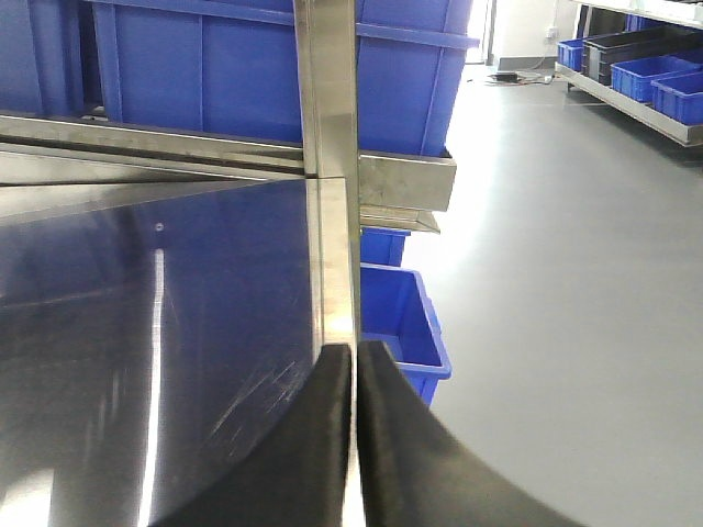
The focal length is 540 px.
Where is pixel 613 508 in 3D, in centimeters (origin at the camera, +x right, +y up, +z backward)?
(53.7, -54.4, -112.9)

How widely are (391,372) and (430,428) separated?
0.020 m

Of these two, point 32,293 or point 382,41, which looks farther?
point 382,41

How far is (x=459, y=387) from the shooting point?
4.826ft

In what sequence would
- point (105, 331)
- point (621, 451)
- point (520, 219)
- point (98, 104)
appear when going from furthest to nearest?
point (520, 219) > point (621, 451) > point (98, 104) > point (105, 331)

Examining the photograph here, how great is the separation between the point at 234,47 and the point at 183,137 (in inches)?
5.02

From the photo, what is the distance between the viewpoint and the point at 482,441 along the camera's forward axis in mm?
1303

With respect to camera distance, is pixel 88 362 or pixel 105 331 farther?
pixel 105 331

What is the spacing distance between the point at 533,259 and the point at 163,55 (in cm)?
168.1

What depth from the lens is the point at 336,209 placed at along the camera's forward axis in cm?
57.2

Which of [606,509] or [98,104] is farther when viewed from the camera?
[606,509]

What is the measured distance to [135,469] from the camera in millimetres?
274

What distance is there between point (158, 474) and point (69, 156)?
507 mm

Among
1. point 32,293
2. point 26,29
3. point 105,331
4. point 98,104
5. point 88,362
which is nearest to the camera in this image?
point 88,362

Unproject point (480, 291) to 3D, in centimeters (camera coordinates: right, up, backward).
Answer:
(44.1, -16.1, -187.1)

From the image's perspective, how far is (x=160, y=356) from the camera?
355mm

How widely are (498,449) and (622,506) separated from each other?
269mm

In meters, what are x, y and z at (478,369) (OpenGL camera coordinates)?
(0.354, -0.351, -1.532)

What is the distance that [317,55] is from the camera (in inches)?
23.25

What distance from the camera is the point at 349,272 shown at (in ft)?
1.510

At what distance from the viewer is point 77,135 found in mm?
671

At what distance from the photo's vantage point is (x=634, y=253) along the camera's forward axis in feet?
6.838

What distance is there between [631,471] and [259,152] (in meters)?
1.095
